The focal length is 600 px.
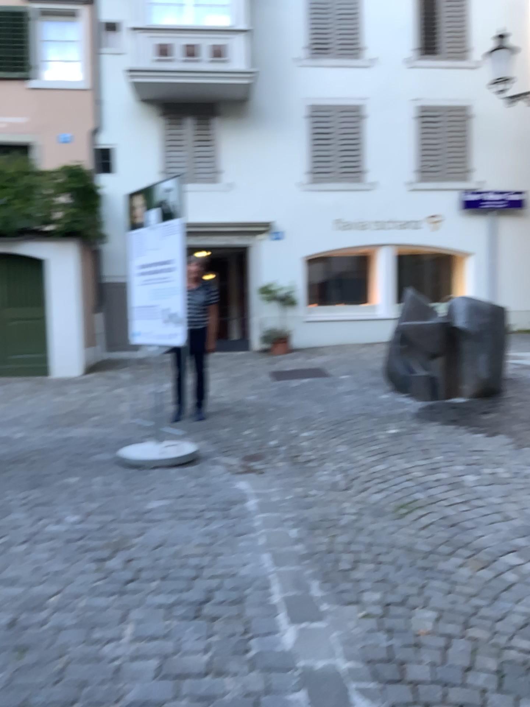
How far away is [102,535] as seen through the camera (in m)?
3.33

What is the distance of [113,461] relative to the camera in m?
4.86

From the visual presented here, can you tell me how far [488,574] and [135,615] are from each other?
160 centimetres

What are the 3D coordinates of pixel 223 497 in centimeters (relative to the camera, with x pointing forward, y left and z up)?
(397, 27, -101)

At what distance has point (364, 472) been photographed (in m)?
4.35

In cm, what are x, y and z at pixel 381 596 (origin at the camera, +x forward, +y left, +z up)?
(260, -51, -109)

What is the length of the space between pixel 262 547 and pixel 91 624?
1.02 metres

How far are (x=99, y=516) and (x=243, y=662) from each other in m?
1.75

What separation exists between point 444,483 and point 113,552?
86.1 inches

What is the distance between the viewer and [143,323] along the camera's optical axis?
16.2 ft

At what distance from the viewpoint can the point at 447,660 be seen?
2123 millimetres

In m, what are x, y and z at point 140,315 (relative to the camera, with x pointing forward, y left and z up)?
(4.92, 1.02, 0.26)

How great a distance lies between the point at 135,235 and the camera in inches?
193

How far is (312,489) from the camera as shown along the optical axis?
407cm

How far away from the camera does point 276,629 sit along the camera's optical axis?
2.36 meters

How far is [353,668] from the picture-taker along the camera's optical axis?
6.88 feet
